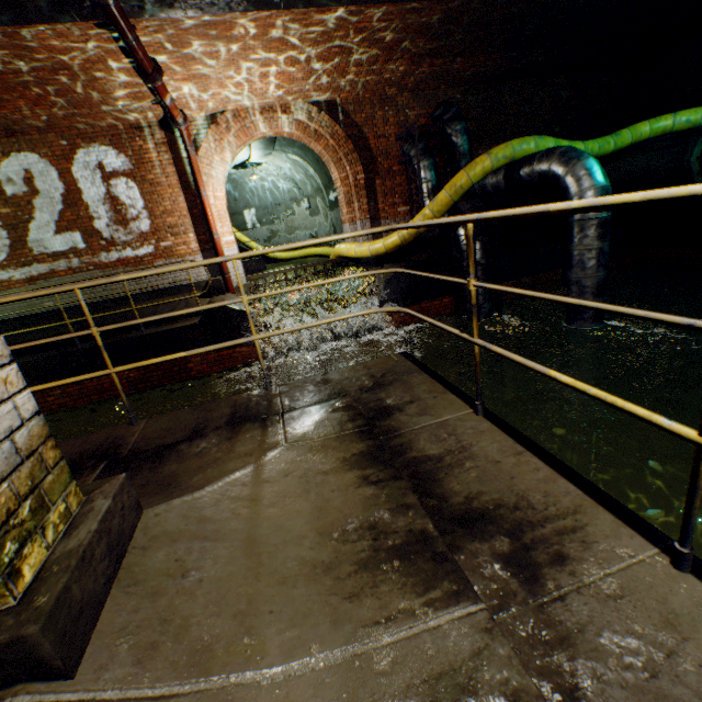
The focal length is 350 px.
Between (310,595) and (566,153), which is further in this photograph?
(566,153)

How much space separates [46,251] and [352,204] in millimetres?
7759

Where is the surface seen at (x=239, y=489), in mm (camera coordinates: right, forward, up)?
(-565, 1782, -705)

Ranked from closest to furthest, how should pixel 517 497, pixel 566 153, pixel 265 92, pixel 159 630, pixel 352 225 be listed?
1. pixel 159 630
2. pixel 517 497
3. pixel 566 153
4. pixel 265 92
5. pixel 352 225

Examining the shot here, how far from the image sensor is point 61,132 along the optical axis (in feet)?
26.0

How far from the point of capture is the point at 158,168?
8562 mm

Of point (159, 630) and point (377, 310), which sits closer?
point (159, 630)

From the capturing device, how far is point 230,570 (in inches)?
52.6

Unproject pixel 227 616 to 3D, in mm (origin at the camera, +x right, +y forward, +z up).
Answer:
(-412, 1172, -888)

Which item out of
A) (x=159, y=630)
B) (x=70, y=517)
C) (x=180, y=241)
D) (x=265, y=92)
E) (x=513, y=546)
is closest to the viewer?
(x=159, y=630)

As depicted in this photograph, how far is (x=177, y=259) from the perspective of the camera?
9227mm

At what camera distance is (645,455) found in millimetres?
8750

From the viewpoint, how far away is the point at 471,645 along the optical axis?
1084mm

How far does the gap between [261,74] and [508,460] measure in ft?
29.5

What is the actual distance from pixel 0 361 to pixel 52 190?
996 cm

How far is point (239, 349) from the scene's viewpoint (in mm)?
8070

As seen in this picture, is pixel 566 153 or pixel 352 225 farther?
pixel 352 225

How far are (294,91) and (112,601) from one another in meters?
10.1

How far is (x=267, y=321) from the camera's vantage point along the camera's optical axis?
796 centimetres

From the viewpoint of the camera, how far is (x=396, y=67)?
8320 mm

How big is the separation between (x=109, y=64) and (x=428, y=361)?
8927 mm

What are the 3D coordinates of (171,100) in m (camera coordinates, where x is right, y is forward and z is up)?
(-3.43, 6.72, 4.80)

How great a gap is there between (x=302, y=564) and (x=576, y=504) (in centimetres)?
127
